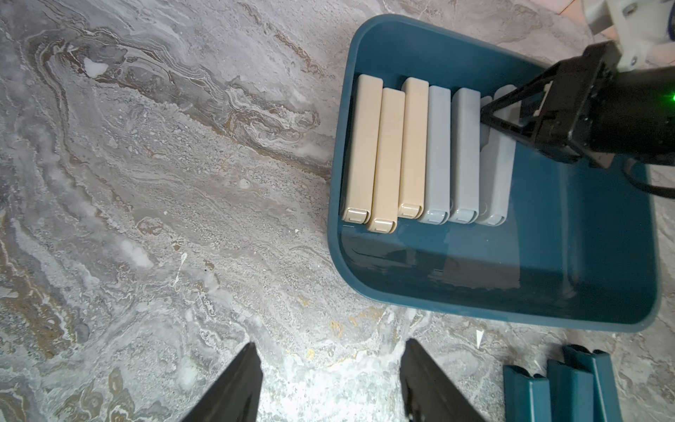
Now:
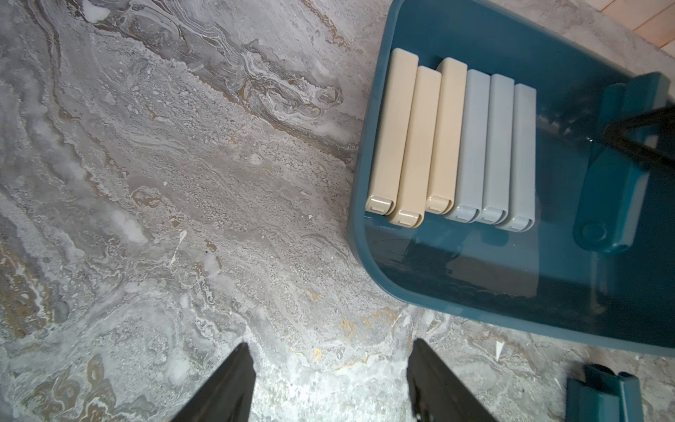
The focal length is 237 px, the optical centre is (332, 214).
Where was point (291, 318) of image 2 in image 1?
[284, 323]
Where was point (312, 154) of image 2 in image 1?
[294, 174]
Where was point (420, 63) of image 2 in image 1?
[384, 85]
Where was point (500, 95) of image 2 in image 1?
[465, 106]
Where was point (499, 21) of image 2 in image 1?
[451, 44]
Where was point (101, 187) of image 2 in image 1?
[110, 221]
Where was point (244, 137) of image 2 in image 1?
[233, 165]
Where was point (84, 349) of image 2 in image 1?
[104, 364]
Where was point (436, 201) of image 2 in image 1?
[408, 207]
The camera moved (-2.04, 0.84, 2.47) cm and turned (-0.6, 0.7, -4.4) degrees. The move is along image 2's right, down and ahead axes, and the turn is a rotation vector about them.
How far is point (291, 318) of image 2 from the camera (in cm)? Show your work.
Same point in image 1: (284, 323)
Lens distortion: small, but non-square pixels can throw off triangulation
Depth ≈ 20.7 cm
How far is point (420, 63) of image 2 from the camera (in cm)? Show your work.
Same point in image 1: (384, 85)
Lens distortion: small, but non-square pixels can throw off triangulation
Depth ≈ 23.8 cm
